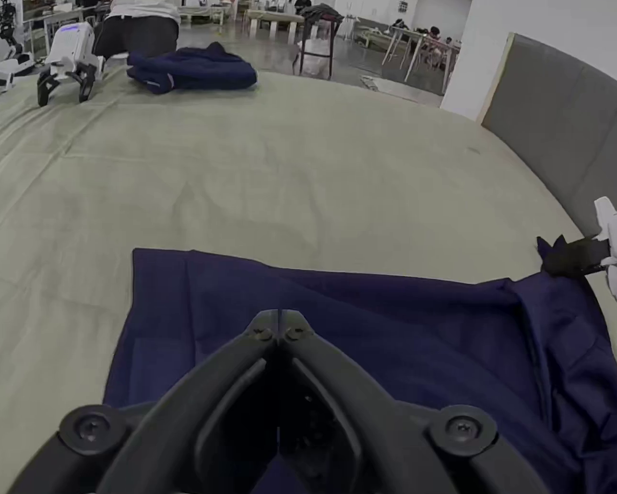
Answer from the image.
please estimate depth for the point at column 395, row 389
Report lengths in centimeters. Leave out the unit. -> 16.2
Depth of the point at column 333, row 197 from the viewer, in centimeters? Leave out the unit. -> 33.4
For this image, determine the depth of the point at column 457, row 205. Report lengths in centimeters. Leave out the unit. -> 39.0
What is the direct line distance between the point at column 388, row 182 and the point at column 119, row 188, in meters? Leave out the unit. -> 0.362
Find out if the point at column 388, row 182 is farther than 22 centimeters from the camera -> yes
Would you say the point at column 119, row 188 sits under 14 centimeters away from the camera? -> no
